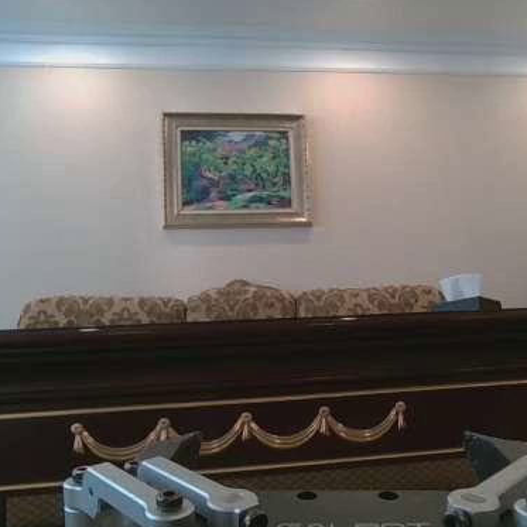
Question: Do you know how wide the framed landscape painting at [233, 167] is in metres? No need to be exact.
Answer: 0.8

